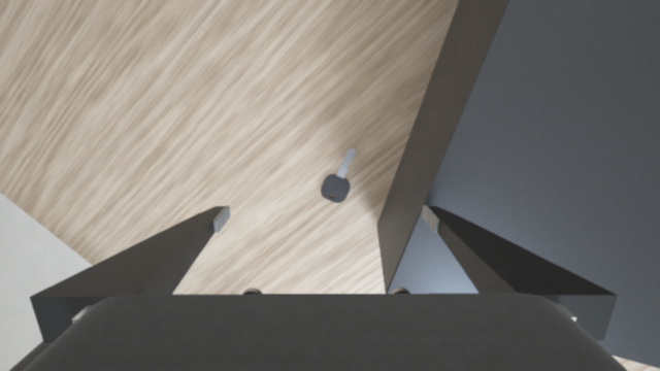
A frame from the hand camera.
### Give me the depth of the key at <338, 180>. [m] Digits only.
0.239

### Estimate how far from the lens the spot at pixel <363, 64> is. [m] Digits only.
0.212

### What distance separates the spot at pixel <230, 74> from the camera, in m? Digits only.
0.221

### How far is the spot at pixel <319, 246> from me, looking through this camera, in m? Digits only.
0.264

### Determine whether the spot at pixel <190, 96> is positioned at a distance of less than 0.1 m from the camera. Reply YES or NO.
NO

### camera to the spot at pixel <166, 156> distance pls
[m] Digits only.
0.246

